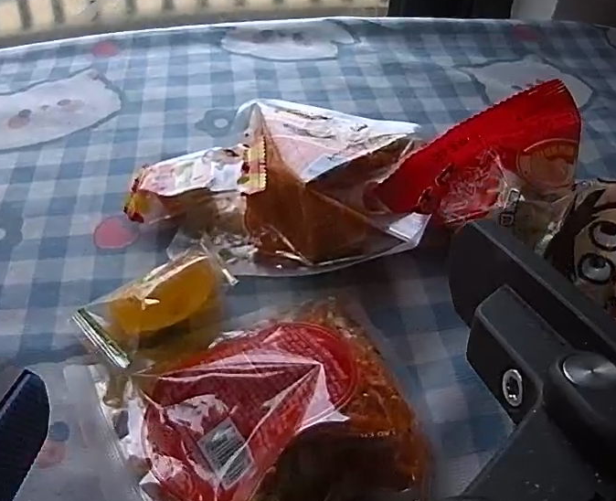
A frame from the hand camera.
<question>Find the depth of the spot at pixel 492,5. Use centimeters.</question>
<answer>56.4 cm</answer>
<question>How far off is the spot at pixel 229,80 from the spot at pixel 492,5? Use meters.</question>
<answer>0.367 m</answer>
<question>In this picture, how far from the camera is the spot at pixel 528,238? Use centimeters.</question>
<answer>23.3 cm</answer>
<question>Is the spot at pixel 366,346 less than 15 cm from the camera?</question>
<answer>no</answer>
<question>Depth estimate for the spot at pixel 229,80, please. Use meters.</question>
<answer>0.360 m</answer>
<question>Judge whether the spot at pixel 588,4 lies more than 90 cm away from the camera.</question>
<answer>no</answer>
